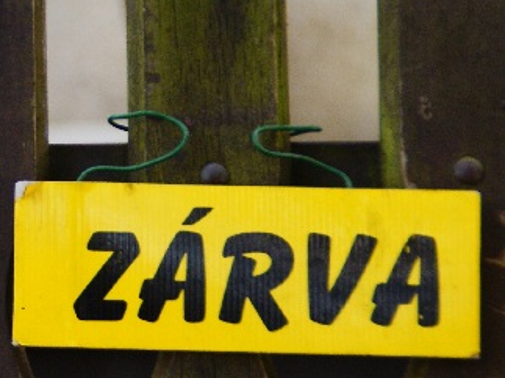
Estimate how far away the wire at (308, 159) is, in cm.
378.0
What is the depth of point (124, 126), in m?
3.760
